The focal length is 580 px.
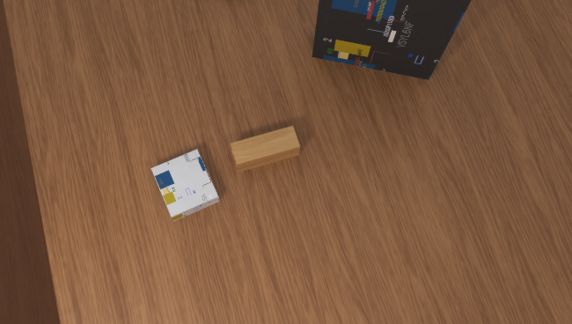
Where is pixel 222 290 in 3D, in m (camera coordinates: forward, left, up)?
(0.808, 0.090, -0.181)

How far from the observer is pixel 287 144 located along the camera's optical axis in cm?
84.7

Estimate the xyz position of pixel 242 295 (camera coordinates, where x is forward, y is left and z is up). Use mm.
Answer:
(807, 61, -187)

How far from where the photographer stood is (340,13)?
81.4 cm

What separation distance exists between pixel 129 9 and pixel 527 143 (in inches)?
26.53

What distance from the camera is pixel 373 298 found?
81.0 cm

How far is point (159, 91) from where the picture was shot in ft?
2.993

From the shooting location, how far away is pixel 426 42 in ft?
2.740

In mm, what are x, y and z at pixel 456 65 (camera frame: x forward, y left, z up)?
(939, -275, 156)

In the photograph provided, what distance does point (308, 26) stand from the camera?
3.143ft

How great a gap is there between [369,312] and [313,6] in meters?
0.504

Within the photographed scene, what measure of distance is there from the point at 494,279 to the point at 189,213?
447mm

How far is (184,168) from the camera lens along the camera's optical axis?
84.1 cm

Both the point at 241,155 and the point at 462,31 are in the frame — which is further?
the point at 462,31

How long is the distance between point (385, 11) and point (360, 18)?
1.62 inches

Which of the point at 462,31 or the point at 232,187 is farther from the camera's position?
the point at 462,31

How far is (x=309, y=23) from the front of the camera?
3.151ft

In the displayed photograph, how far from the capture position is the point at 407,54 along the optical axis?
87.3 centimetres

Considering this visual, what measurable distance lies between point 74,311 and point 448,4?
648 mm

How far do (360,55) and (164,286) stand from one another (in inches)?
17.92
